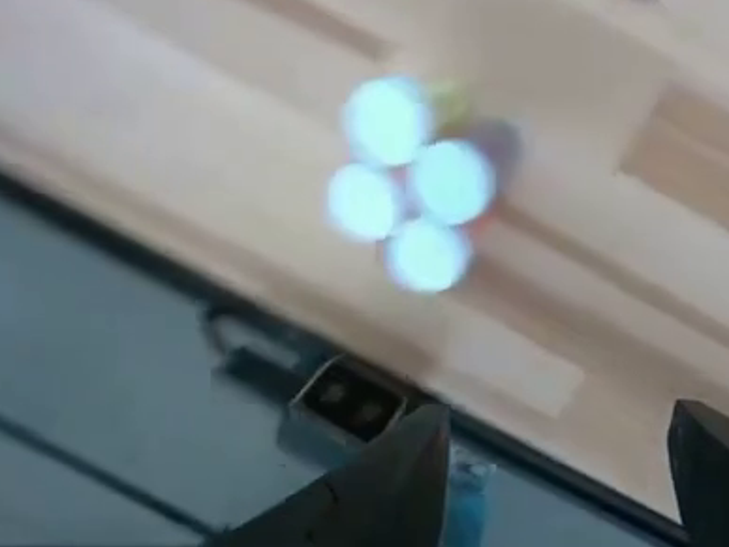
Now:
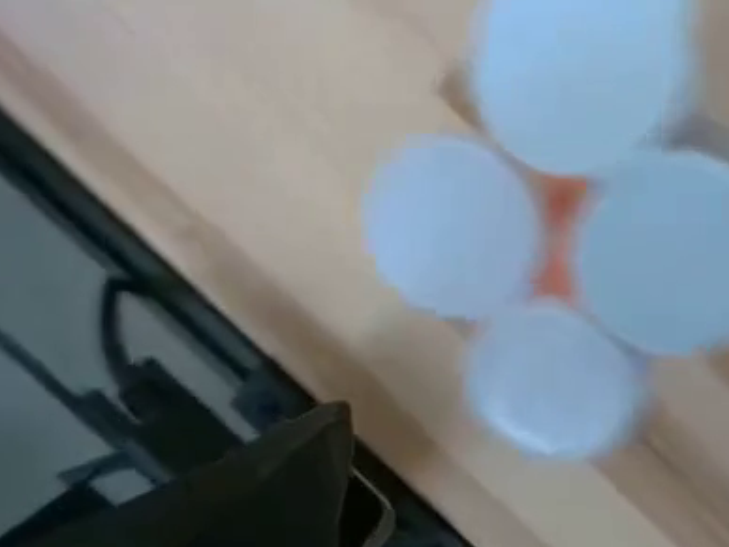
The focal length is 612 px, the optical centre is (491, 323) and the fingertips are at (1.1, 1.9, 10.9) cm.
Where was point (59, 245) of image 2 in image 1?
[164, 299]
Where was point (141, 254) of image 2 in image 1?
[220, 291]
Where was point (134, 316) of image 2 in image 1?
[226, 329]
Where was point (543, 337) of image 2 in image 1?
[417, 237]
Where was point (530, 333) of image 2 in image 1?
[412, 238]
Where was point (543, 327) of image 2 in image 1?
[413, 233]
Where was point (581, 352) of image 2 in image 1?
[434, 238]
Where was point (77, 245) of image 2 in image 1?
[179, 297]
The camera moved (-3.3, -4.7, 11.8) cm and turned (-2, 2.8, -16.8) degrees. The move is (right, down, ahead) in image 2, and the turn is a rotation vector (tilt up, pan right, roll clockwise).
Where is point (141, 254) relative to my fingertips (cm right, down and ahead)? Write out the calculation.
In image 1: (220, 291)
Lens distortion: small
With the camera's turn undone = (220, 291) rotated by (2, -2.8, 16.8) degrees = (207, 185)
Shift in y = 185 - 254 = -69 px
Pixels from centre = 185 - 323 = -138 px
Depth = (focal length * move down - pixels from centre * move ahead) / shift = (612 * (-4.7) - (-138) * 11.8) / (-69) = (-2876.4 - (-1628.4)) / (-69) = -1248 / (-69) = 18.1 cm
Right of the camera = (x - centre x) * depth / focal length = (141 - 491) * 18.1 / 612 = -10.4 cm
Down from the camera = (y - centre y) * depth / focal length = (254 - 323) * 18.1 / 612 = -2.0 cm
Offset = (right, down, depth) - fingertips = (-10.4, -2.0, 18.1) - (1.1, 1.9, 10.9) = (-11.5, -3.9, 7.2) cm
Would closing now pinch that exact spot? no
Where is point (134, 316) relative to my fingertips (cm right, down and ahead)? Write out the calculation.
In image 1: (226, 329)
Lens distortion: small
With the camera's turn undone = (226, 329) rotated by (2, -2.8, 16.8) degrees = (202, 225)
Shift in y = 225 - 316 = -91 px
Pixels from centre = 225 - 323 = -98 px
Depth = (focal length * move down - pixels from centre * move ahead) / shift = (612 * (-4.7) - (-98) * 11.8) / (-91) = (-2876.4 - (-1156.4)) / (-91) = -1720 / (-91) = 18.9 cm
Right of the camera = (x - centre x) * depth / focal length = (134 - 491) * 18.9 / 612 = -11.0 cm
Down from the camera = (y - centre y) * depth / focal length = (316 - 323) * 18.9 / 612 = -0.2 cm
Offset = (right, down, depth) - fingertips = (-11.0, -0.2, 18.9) - (1.1, 1.9, 10.9) = (-12.1, -2.1, 8.0) cm
Would closing now pinch that exact spot? no
